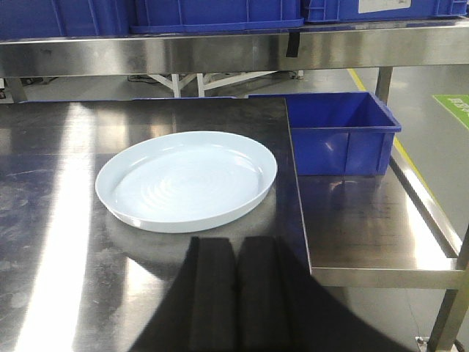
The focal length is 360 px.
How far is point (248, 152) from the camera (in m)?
0.42
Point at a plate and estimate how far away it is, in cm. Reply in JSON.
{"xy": [186, 181], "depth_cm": 38.9}
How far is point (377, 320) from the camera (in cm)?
110.7
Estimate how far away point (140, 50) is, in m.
0.59
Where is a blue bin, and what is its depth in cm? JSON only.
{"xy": [325, 133], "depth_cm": 106.4}
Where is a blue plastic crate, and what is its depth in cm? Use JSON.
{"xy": [158, 16], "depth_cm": 73.4}
